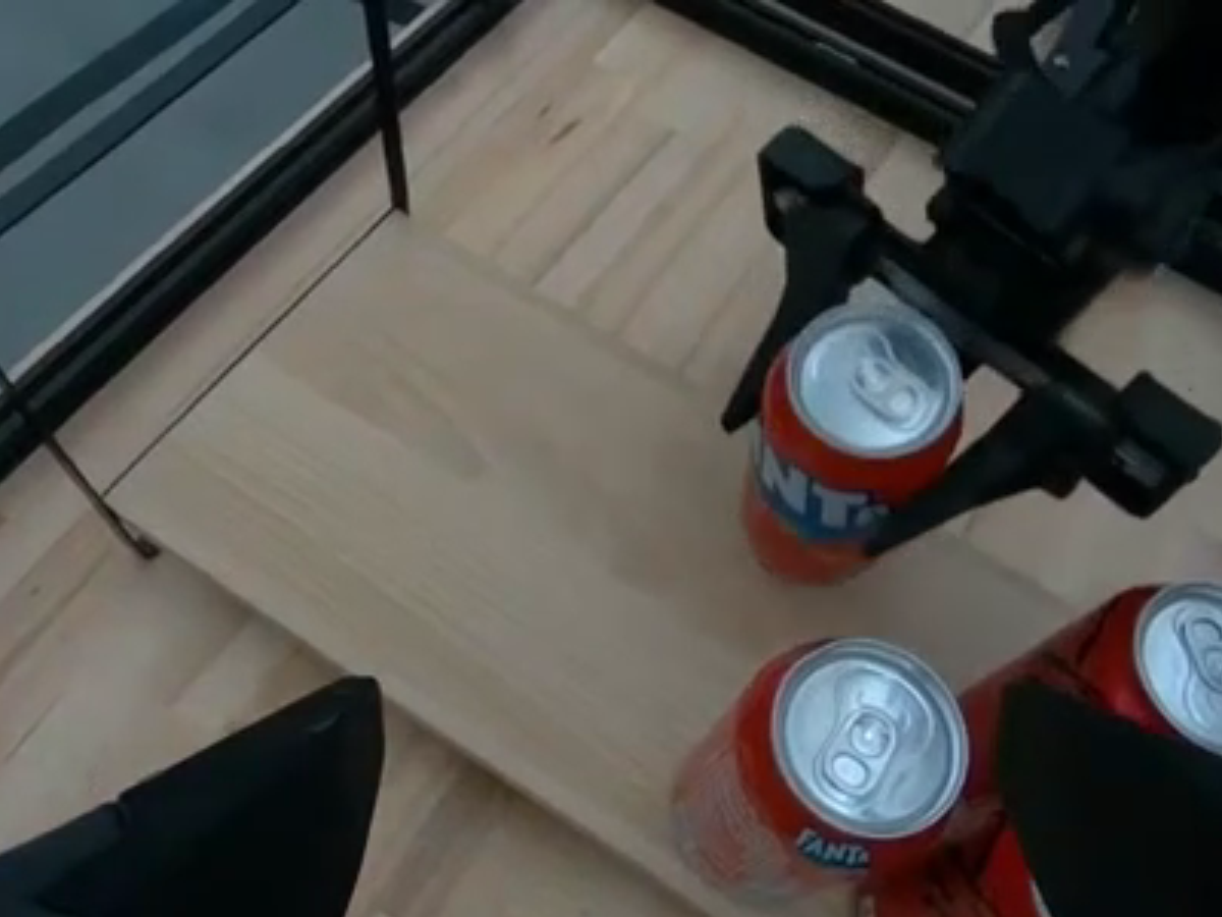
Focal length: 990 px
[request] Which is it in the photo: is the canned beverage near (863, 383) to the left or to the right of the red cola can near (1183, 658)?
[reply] left
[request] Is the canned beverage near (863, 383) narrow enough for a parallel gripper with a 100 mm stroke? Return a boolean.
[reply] true
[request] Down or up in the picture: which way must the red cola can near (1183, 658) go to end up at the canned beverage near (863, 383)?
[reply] up
